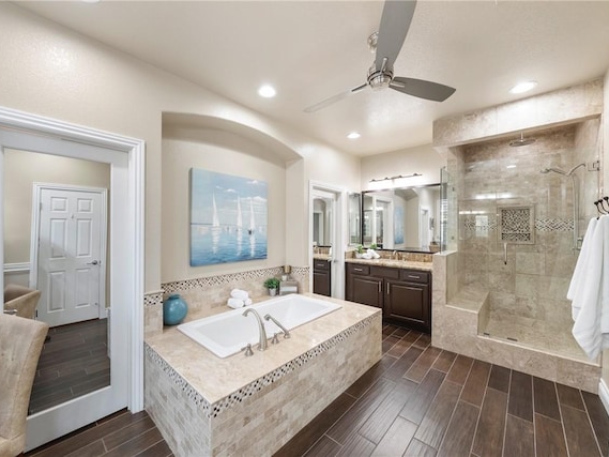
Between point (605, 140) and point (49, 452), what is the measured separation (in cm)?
480

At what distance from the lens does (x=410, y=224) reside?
444 cm

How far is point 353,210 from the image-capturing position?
4723 mm

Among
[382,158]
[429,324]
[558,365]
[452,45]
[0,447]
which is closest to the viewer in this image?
[0,447]

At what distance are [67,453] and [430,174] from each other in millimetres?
4966

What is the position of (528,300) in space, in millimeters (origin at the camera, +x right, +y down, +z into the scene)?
(3015, 970, 3593)

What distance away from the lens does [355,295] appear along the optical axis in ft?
13.9

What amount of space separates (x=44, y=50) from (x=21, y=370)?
192 centimetres

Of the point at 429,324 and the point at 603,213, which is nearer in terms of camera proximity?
the point at 603,213

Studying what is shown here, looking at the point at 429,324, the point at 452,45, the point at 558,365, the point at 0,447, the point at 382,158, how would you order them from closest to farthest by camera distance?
the point at 0,447
the point at 452,45
the point at 558,365
the point at 429,324
the point at 382,158

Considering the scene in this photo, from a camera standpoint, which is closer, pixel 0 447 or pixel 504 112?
pixel 0 447

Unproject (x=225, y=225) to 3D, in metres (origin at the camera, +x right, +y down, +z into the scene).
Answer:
(-0.94, -0.04, 2.94)

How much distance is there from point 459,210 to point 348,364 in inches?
117

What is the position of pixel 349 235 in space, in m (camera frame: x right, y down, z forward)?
(0.80, 0.13, 4.64)

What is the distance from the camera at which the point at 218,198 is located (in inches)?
113

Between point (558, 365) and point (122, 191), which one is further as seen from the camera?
point (558, 365)

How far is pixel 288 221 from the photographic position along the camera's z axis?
372 centimetres

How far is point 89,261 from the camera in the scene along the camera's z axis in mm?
1860

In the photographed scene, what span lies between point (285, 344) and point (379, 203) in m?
3.30

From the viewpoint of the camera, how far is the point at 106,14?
1.58 metres

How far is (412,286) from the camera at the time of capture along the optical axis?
12.0 ft

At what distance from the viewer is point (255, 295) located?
10.9ft

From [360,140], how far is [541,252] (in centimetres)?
285
